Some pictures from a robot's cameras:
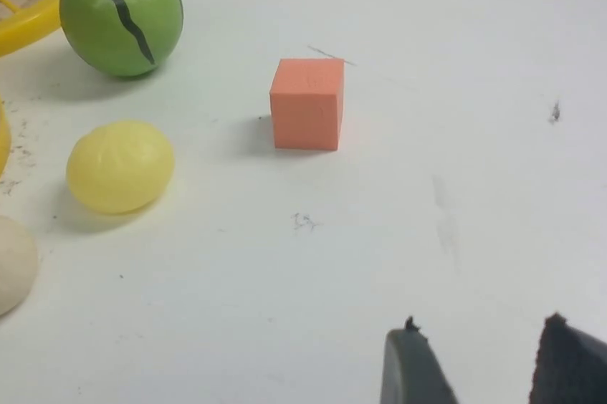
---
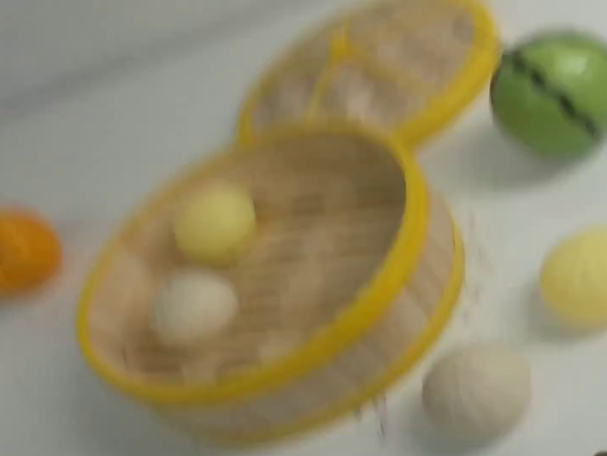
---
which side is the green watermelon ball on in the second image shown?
right
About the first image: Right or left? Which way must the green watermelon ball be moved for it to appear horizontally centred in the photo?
right
